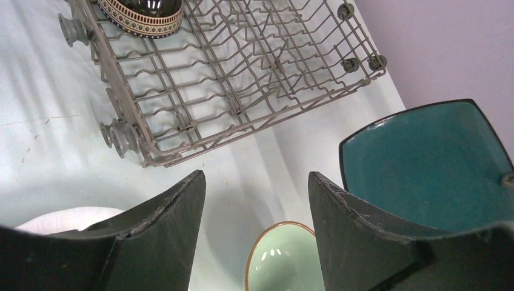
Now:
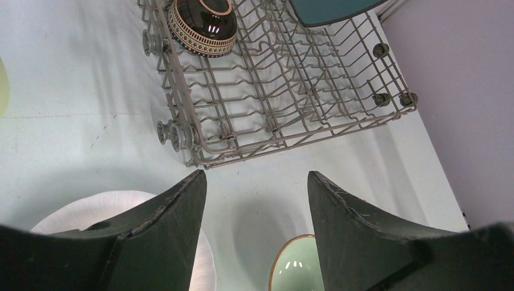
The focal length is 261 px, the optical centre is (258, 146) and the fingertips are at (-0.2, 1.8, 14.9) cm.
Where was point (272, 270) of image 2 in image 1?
[249, 260]
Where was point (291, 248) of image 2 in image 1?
[269, 237]
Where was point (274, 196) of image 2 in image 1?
[245, 184]
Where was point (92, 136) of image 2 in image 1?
[21, 149]
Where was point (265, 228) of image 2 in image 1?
[239, 219]
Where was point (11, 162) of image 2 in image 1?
out of view
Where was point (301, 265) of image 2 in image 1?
[280, 252]
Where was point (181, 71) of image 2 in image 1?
[114, 60]
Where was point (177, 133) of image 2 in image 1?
[117, 138]
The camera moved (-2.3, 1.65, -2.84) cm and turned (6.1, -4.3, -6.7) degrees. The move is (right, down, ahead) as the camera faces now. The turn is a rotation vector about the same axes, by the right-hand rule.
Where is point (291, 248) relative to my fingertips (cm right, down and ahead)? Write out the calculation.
Match in image 1: (269, 237)
Lens distortion: small
Without the rotation = (269, 237) rotated by (-6.1, 4.3, 6.7) degrees = (277, 272)
Parallax in y = 272 - 248 = 24 px
Pixels from centre = 272 - 146 = 126 px
Depth = (focal length * move down - pixels from centre * move ahead) / parallax = (261 * 1.65 - 126 * (-2.84)) / 24 = (430.65 - (-357.84)) / 24 = 788.49 / 24 = 32.9 cm
Right of the camera ≈ 4.1 cm
Down from the camera ≈ 13.0 cm
From the fingertips = (right, down, depth) - fingertips = (4.1, 13.0, 32.9) - (-0.2, 1.8, 14.9) = (4.3, 11.2, 18.0) cm
Between the fingers? no
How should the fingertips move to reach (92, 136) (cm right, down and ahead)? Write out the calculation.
Match in image 1: (21, 149)
Lens distortion: small
Without the rotation = (21, 149) rotated by (-6.1, 4.3, 6.7) degrees = (54, 151)
Parallax in x = 54 - 92 = -38 px
Pixels from centre = 54 - 258 = -204 px
Depth = (focal length * move right - pixels from centre * move ahead) / parallax = (261 * (-2.3) - (-204) * (-2.84)) / (-38) = (-600.3 - 579.36) / (-38) = -1179.66 / (-38) = 31.0 cm
Right of the camera ≈ -19.9 cm
Down from the camera ≈ -1.1 cm
From the fingertips = (right, down, depth) - fingertips = (-19.9, -1.1, 31.0) - (-0.2, 1.8, 14.9) = (-19.7, -2.9, 16.1) cm
Between the fingers? no
